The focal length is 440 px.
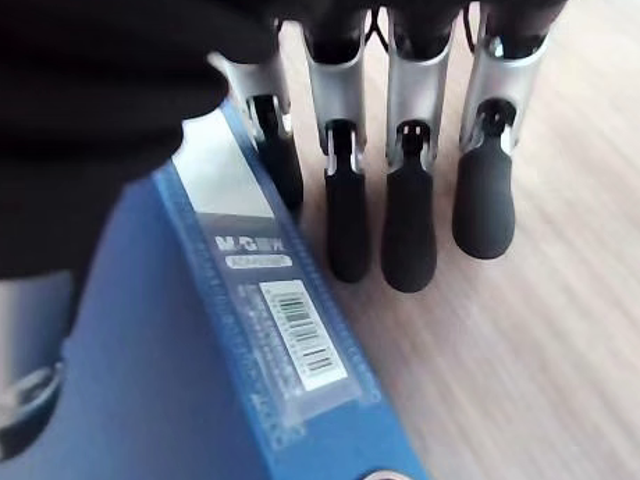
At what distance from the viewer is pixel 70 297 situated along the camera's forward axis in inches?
2.64

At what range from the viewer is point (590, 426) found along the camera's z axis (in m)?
0.14

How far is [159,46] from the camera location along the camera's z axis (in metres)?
0.05

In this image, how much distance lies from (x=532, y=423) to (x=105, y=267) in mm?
139

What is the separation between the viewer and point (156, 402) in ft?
0.33

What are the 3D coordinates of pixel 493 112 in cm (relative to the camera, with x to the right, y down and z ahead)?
(5.3, -3.9, 13.8)

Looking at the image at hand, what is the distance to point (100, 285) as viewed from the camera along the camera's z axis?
0.12m

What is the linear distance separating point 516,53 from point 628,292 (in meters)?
0.09

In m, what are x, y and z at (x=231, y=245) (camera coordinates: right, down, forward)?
(-0.022, 0.002, 0.110)

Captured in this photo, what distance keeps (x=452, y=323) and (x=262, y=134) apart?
0.09 m

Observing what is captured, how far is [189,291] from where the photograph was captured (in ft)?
0.32

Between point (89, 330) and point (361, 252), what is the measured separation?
91 millimetres

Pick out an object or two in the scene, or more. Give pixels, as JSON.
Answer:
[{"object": "blue folder", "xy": [199, 441]}, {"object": "wood shelf", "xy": [617, 331]}]

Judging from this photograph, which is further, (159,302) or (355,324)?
(355,324)

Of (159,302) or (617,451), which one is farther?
(617,451)

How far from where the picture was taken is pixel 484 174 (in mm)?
149

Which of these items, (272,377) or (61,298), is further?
(272,377)

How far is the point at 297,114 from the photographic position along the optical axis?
0.20 metres
